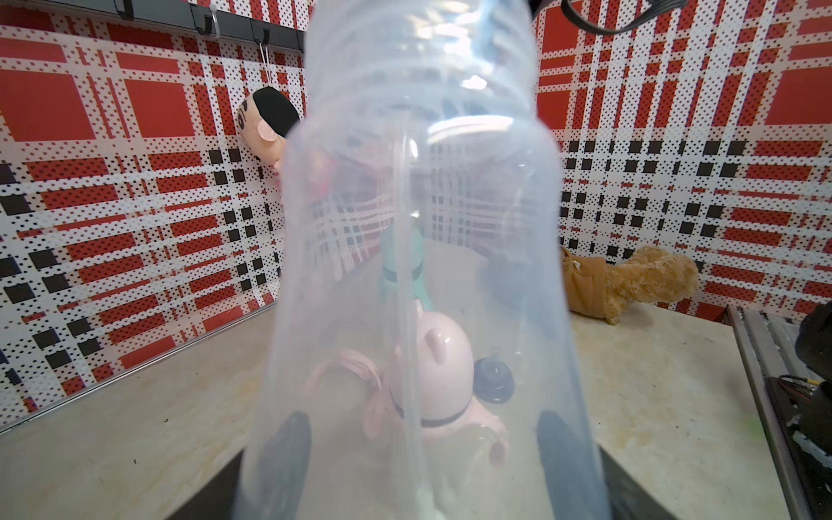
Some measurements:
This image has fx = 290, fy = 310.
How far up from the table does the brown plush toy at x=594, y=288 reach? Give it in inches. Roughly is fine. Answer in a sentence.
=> The brown plush toy at x=594, y=288 rises 5 inches from the table.
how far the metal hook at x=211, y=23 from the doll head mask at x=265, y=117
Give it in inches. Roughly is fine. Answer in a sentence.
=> The actual distance between the metal hook at x=211, y=23 and the doll head mask at x=265, y=117 is close to 5 inches.
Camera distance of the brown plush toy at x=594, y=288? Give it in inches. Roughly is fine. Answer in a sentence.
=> From the lens, the brown plush toy at x=594, y=288 is about 19 inches away.
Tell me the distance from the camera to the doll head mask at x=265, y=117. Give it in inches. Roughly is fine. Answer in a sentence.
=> The distance between the lens and the doll head mask at x=265, y=117 is 18 inches.
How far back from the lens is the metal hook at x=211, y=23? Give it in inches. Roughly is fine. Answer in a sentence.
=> The photo places the metal hook at x=211, y=23 at a depth of 17 inches.
